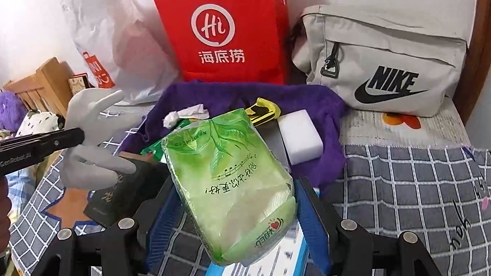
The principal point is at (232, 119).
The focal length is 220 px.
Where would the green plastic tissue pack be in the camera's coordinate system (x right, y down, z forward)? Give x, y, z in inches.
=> [-0.1, 1.2, 3.9]
